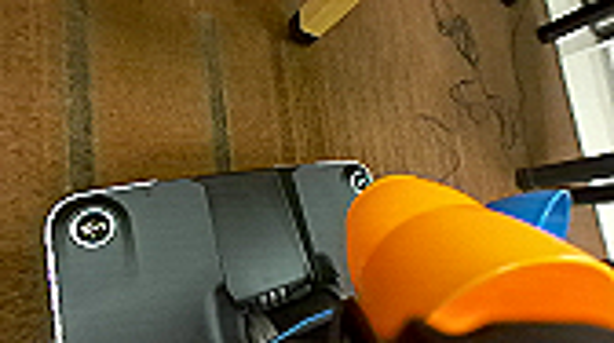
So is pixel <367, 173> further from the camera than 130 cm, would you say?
nope

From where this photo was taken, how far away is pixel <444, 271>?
11.6 cm

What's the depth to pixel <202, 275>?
53.3 cm

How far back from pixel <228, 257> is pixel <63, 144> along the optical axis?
10.7 cm

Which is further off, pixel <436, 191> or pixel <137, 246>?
pixel <137, 246>

